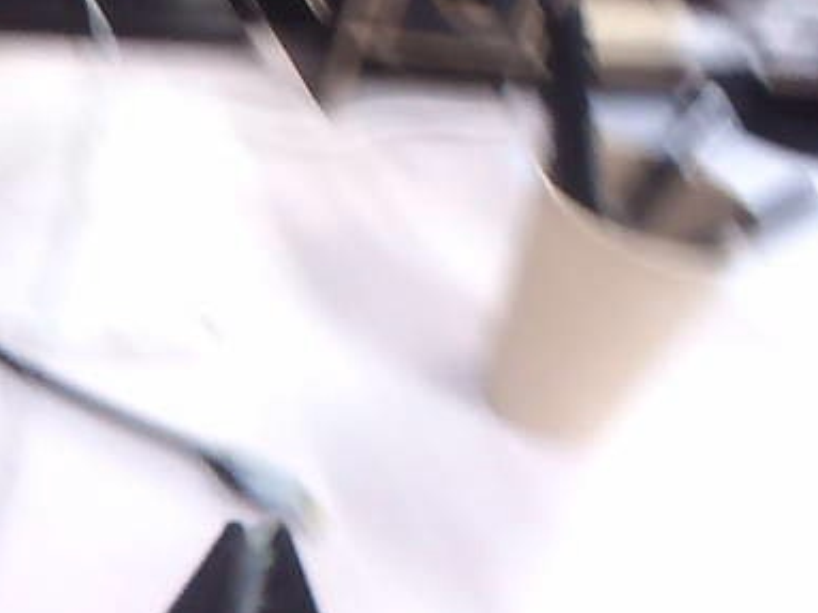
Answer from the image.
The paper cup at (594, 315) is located 22 centimeters from the end effector's fingertips.
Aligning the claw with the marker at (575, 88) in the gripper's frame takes 8 centimeters to the right and 5 centimeters down.
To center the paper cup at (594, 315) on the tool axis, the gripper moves 8 centimeters to the right and 10 centimeters down.
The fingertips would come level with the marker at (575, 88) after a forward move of 22 centimeters.
